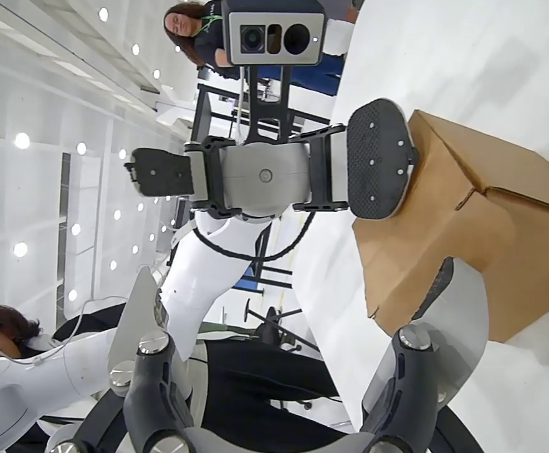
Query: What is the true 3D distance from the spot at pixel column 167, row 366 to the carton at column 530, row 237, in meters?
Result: 0.139 m
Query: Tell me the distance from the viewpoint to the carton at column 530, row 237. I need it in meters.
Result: 0.109 m
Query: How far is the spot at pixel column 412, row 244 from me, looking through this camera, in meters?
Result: 0.131 m
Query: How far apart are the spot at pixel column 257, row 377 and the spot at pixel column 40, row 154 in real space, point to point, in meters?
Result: 3.976 m
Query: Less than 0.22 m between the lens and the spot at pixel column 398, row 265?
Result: yes
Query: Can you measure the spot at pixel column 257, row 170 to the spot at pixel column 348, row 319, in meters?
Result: 0.260 m
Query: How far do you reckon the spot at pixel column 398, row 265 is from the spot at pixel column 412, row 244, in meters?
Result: 0.012 m
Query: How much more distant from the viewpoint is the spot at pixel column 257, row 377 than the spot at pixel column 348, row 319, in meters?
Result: 0.540 m
